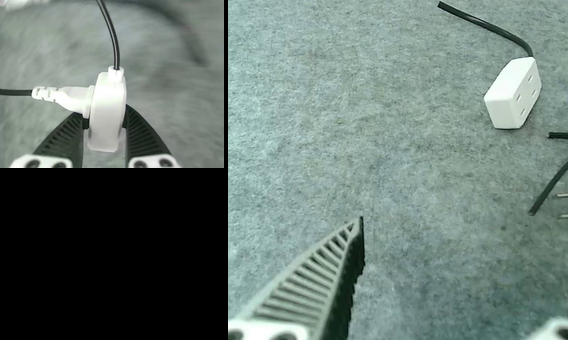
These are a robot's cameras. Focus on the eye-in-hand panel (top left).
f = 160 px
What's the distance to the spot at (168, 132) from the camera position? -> The spot at (168, 132) sits about 18.9 centimeters away.
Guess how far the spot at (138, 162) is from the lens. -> That's 7.4 centimeters.
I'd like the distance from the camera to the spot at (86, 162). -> Maybe 20.1 centimeters.
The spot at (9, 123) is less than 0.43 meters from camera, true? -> Yes.
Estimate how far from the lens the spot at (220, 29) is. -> Close to 16.1 centimeters.
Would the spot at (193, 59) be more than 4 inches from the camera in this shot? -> Yes.
